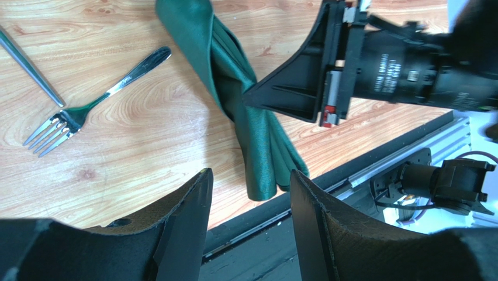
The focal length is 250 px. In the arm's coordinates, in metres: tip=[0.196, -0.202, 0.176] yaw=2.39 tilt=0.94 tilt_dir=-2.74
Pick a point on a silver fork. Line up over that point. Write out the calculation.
Silver fork: pixel (66, 121)
Where the gripper would land: (182, 151)
Offset right in the image ≈ -0.111 m
Offset up in the image ≈ 0.033 m
Image right, in the arm's axes = (cos(yaw), sin(yaw)) = (cos(2.39), sin(2.39)) = (-0.731, 0.683)
Image up, in the arm's axes = (-sin(yaw), cos(yaw)) = (-0.683, -0.731)
Move = offset right * image right + offset up * image up = -0.111 * (-0.731, 0.683) + 0.033 * (-0.683, -0.731) = (0.059, -0.100) m
New position = tip + move = (0.196, -0.202) + (0.059, -0.100) = (0.255, -0.302) m
Length of the move = sqrt(0.059^2 + (-0.100)^2) = 0.116 m
Lined up before the move (within 0.02 m)? 0.116 >= 0.02, so no
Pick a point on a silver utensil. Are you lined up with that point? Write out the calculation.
Silver utensil: pixel (24, 62)
Where the gripper would land: (182, 151)
Offset right in the image ≈ -0.141 m
Offset up in the image ≈ 0.085 m
Image right, in the arm's axes = (cos(yaw), sin(yaw)) = (cos(2.39), sin(2.39)) = (-0.731, 0.683)
Image up, in the arm's axes = (-sin(yaw), cos(yaw)) = (-0.683, -0.731)
Move = offset right * image right + offset up * image up = -0.141 * (-0.731, 0.683) + 0.085 * (-0.683, -0.731) = (0.045, -0.158) m
New position = tip + move = (0.196, -0.202) + (0.045, -0.158) = (0.241, -0.360) m
Length of the move = sqrt(0.045^2 + (-0.158)^2) = 0.164 m
Lined up (within 0.02 m)? 0.164 >= 0.02, so no
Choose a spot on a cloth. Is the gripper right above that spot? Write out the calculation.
Cloth: pixel (208, 44)
Where the gripper would land: (182, 151)
Offset right in the image ≈ 0.008 m
Offset up in the image ≈ 0.106 m
Image right, in the arm's axes = (cos(yaw), sin(yaw)) = (cos(2.39), sin(2.39)) = (-0.731, 0.683)
Image up, in the arm's axes = (-sin(yaw), cos(yaw)) = (-0.683, -0.731)
Move = offset right * image right + offset up * image up = 0.008 * (-0.731, 0.683) + 0.106 * (-0.683, -0.731) = (-0.078, -0.072) m
New position = tip + move = (0.196, -0.202) + (-0.078, -0.072) = (0.118, -0.274) m
Length of the move = sqrt((-0.078)^2 + (-0.072)^2) = 0.106 m
Lined up (within 0.02 m)? 0.106 >= 0.02, so no
